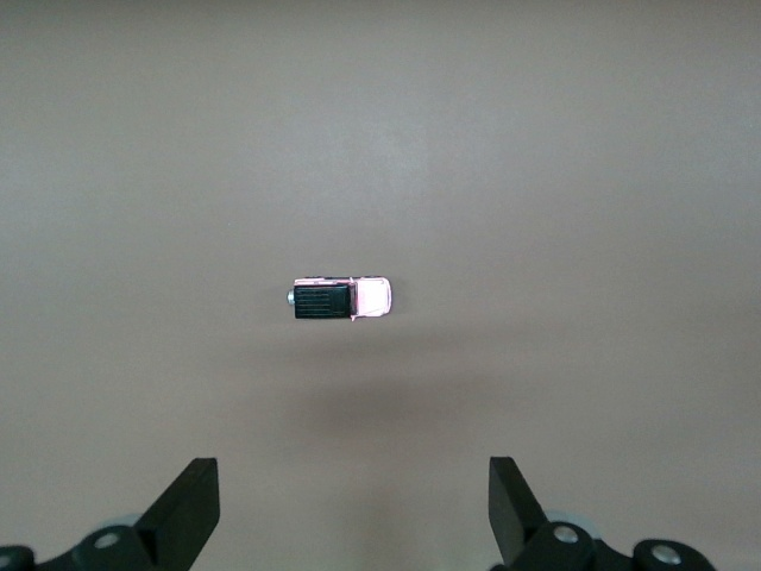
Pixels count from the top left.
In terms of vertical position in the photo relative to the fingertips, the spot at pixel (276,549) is further down.
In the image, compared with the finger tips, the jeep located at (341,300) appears higher.
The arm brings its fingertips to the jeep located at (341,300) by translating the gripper 4.4 centimetres left, 1.3 centimetres up and 42.0 centimetres forward.
